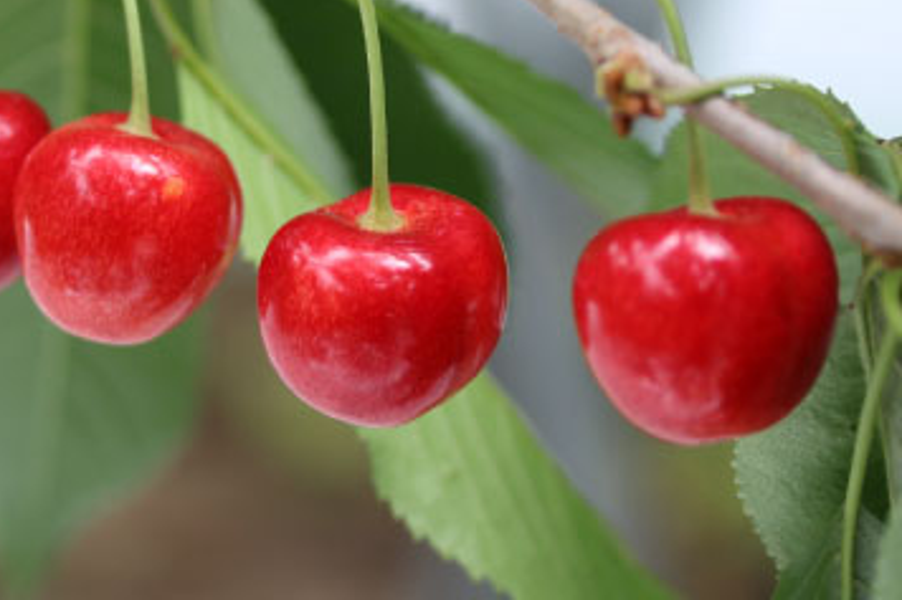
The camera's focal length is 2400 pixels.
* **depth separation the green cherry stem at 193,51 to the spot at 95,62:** 0.052 metres
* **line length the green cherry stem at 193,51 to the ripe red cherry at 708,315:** 0.082 metres
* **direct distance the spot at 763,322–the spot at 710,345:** 0.005 metres
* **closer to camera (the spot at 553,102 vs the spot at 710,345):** The spot at 710,345
